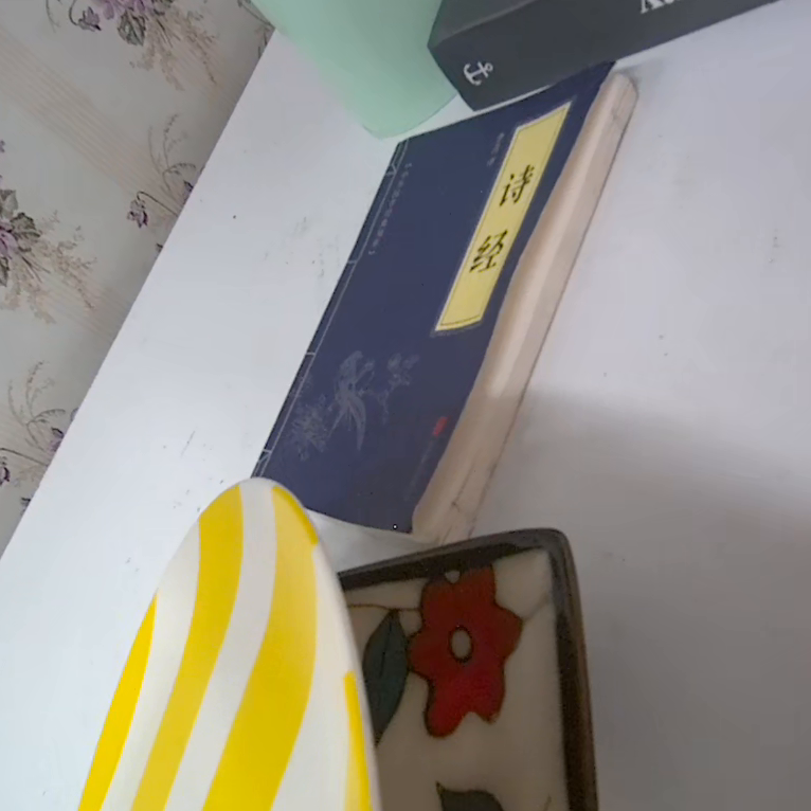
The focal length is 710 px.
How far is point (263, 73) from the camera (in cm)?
58.7
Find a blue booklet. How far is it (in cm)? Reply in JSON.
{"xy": [399, 344], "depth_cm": 29.8}
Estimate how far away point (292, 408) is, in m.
0.34
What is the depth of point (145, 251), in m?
0.63
